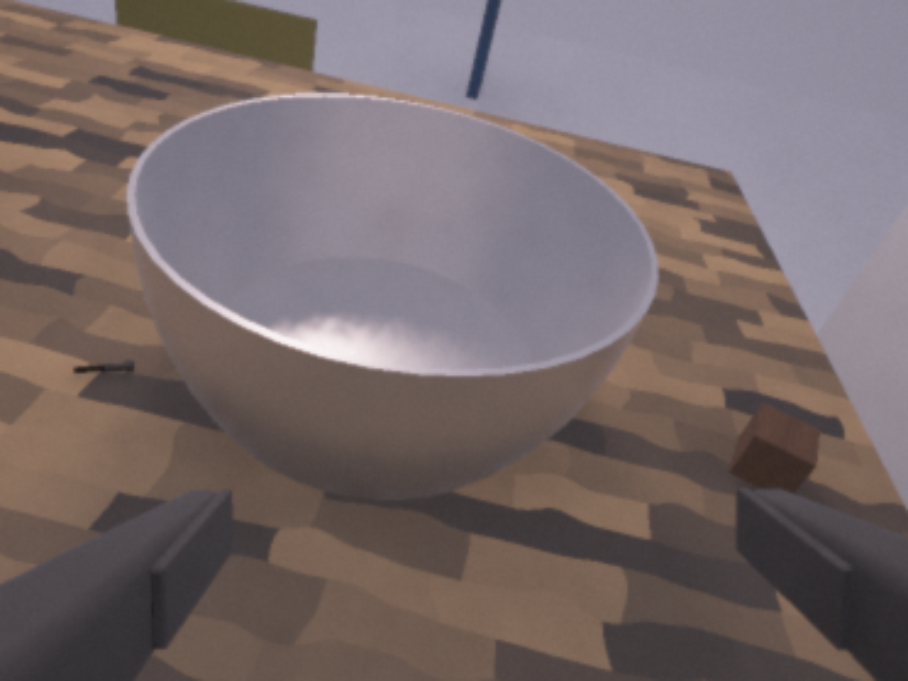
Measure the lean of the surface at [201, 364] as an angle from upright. roughly 9 deg
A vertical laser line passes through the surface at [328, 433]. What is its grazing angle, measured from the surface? roughly 9 deg
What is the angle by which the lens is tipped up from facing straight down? roughly 51 deg
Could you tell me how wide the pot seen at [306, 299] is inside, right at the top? roughly 24.4 cm
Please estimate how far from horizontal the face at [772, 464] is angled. roughly 90 deg
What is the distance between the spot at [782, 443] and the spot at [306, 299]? roughly 28.0 cm
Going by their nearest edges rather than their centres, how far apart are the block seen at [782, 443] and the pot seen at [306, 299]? roughly 9.2 cm
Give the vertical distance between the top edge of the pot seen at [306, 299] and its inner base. roughly 10.5 cm
